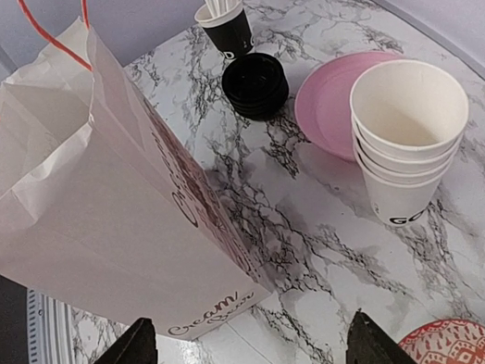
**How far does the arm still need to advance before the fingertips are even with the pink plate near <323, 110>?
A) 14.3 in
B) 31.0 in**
A) 14.3 in

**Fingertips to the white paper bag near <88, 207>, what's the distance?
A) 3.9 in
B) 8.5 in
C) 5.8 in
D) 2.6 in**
A) 3.9 in

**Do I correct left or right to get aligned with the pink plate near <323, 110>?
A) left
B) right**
B) right

